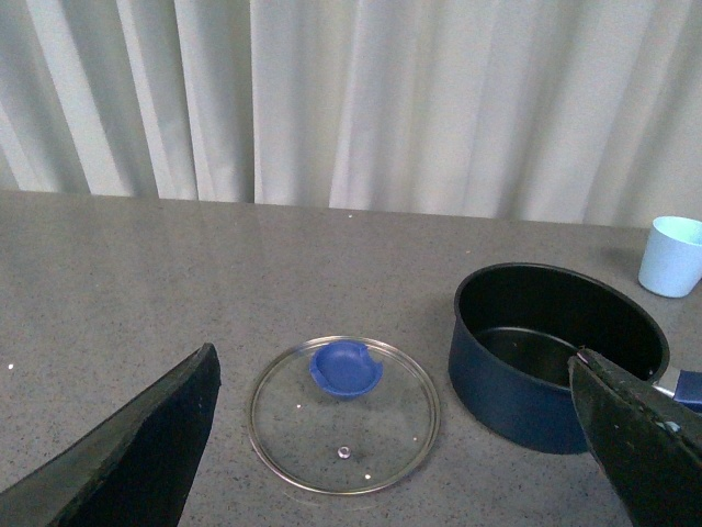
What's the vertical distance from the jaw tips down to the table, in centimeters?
approx. 23.8 cm

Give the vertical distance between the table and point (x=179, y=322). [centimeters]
approx. 0.0 cm

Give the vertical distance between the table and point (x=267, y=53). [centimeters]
approx. 24.3 cm

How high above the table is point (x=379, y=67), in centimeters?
approx. 22.7 cm

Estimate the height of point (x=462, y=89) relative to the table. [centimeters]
approx. 20.3 cm

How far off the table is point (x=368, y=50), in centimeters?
approx. 24.9 cm

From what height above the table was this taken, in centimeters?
approx. 31.0 cm

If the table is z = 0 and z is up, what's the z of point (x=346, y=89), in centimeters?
approx. 19.8 cm

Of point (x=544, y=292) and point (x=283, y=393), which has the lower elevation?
point (x=283, y=393)

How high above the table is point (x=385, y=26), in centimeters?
approx. 27.9 cm

